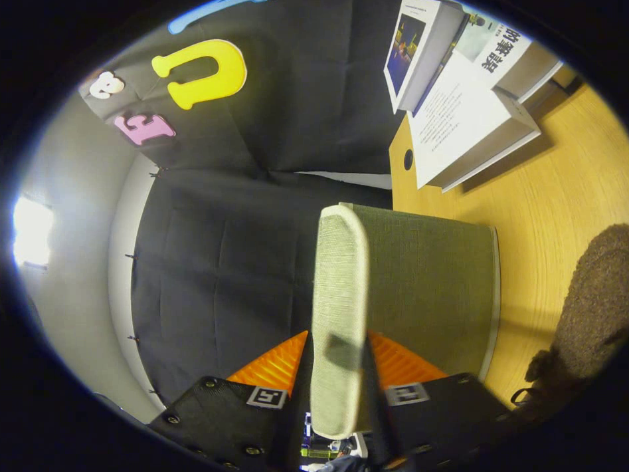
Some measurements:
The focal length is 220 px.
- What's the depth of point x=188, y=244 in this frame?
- around 105.8 centimetres
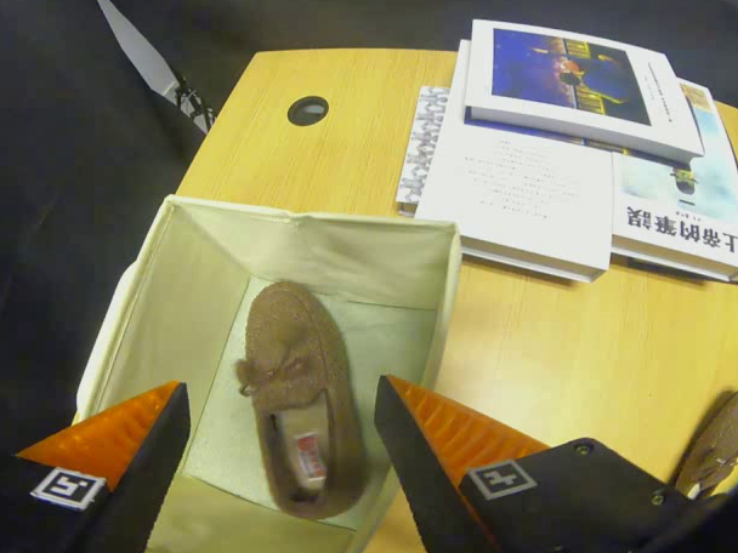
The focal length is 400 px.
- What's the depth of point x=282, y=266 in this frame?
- around 33.4 centimetres
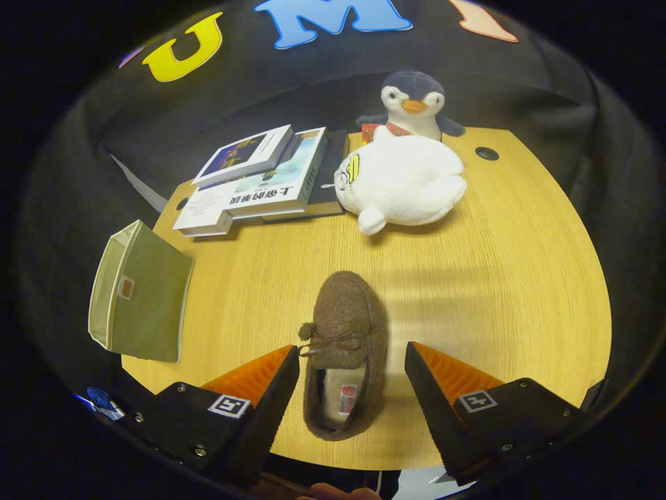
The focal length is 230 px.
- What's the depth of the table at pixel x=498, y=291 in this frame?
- around 24.9 centimetres
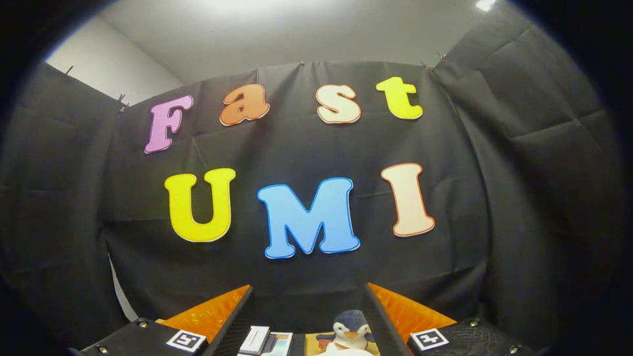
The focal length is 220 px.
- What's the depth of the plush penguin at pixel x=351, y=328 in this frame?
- around 39.6 centimetres
